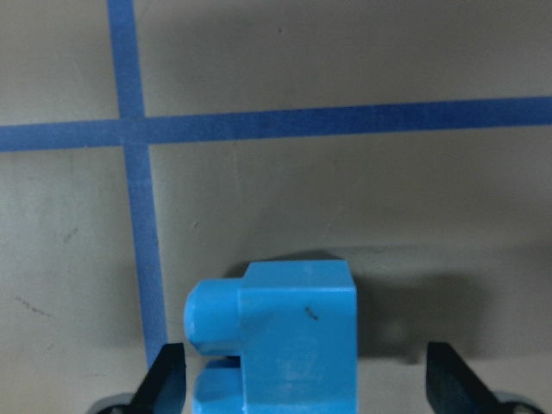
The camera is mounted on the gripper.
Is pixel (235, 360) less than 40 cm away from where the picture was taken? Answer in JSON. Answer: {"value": true}
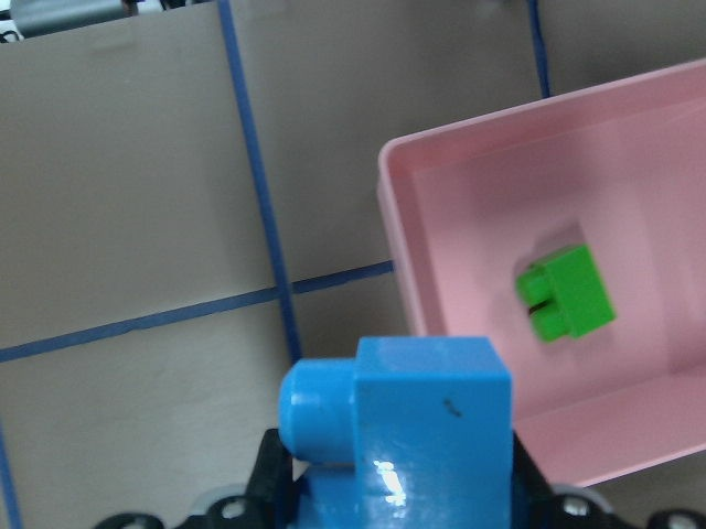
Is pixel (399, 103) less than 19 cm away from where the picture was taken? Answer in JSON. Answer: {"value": false}
